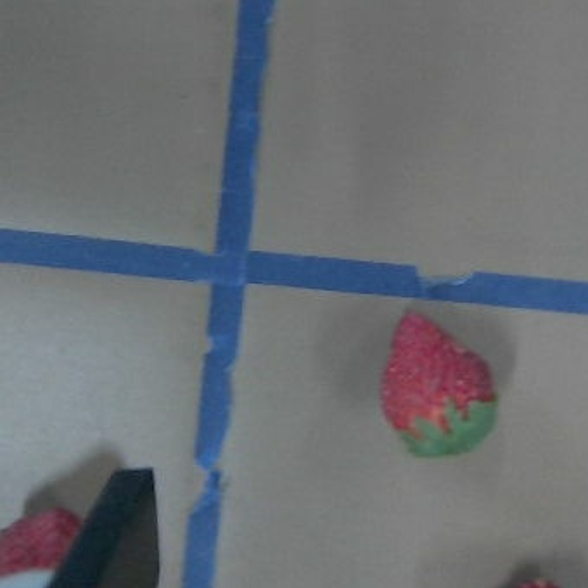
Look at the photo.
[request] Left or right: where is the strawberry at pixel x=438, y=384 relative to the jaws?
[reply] right
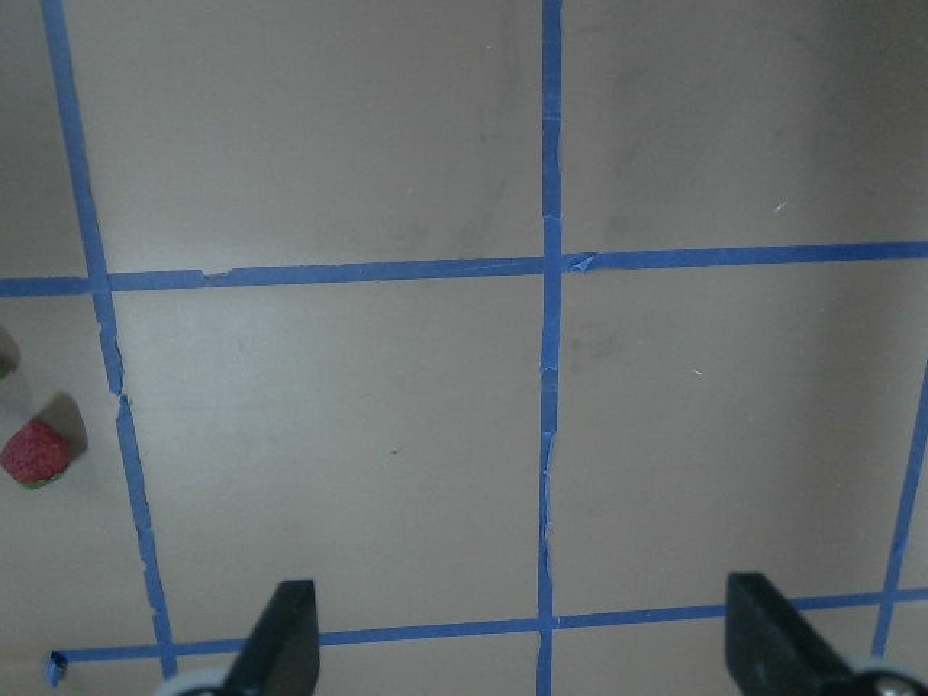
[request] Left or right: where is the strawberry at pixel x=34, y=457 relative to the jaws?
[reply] left
